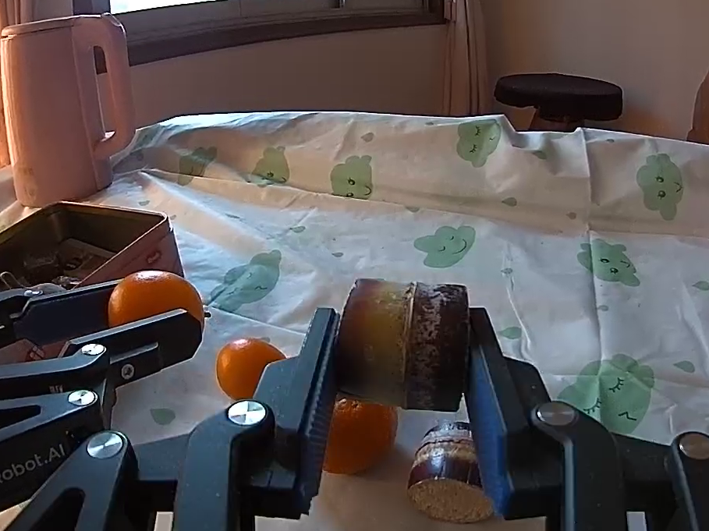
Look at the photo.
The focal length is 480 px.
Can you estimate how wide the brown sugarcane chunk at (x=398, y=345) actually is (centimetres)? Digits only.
2.9
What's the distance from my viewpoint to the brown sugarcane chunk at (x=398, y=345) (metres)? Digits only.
0.103
